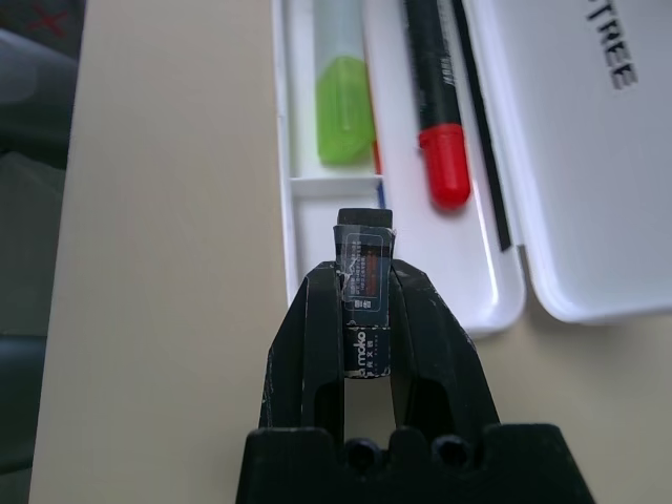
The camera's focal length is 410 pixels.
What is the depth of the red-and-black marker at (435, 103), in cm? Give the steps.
Physical size ≈ 1.6 cm
Endpoints: (417, 105), (456, 101)
Apparent size = √((456 − 417)² + (105 − 101)²) = 39 px
Distance from the camera = focal length × physical size / apparent size = 410 × 1.6 / 39 = 16.8 cm
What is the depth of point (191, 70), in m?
0.18
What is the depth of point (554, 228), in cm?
14.5
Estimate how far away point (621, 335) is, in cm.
16.4
